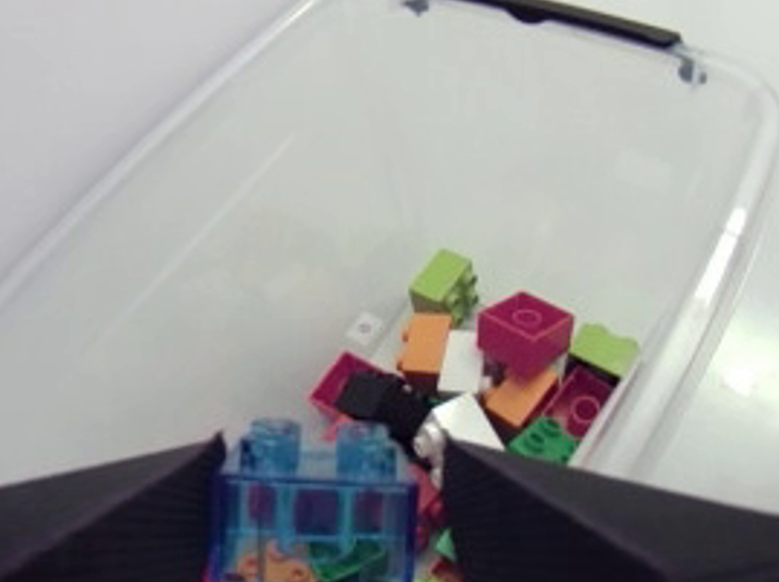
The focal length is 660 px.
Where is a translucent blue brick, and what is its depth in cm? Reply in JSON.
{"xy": [308, 505], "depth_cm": 9.4}
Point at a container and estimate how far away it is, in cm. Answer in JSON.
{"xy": [160, 244], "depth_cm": 23.7}
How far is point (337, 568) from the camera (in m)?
0.09
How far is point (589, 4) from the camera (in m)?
0.48
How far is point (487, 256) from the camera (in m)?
0.33
